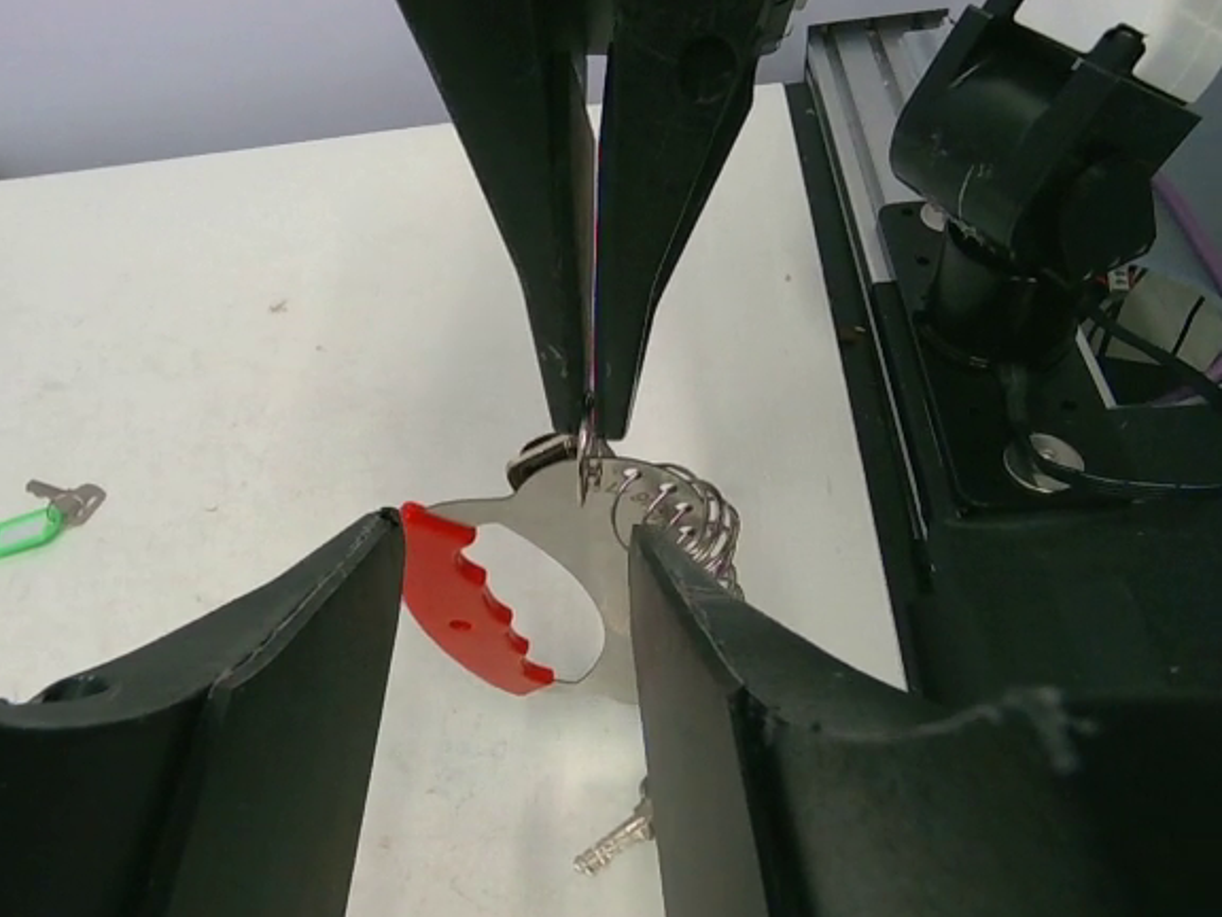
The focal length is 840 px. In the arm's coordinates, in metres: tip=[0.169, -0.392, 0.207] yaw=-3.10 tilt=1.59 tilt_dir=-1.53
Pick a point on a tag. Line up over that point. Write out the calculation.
Tag: pixel (30, 529)
Spot straight below the gripper: (620, 836)
Offset right in the image: about -0.296 m
Offset up in the image: about 0.153 m
Image right, in the arm's axes = (cos(yaw), sin(yaw)) = (cos(-3.10), sin(-3.10)) = (-0.999, -0.042)
Image up, in the arm's axes = (-sin(yaw), cos(yaw)) = (0.042, -0.999)
Move = offset right * image right + offset up * image up = -0.296 * (-0.999, -0.042) + 0.153 * (0.042, -0.999) = (0.302, -0.140) m
New position = tip + move = (0.169, -0.392) + (0.302, -0.140) = (0.471, -0.532) m
Distance to move = sqrt(0.302^2 + (-0.140)^2) = 0.333 m
Lined up before moving (within 0.02 m)? 0.333 >= 0.02, so no
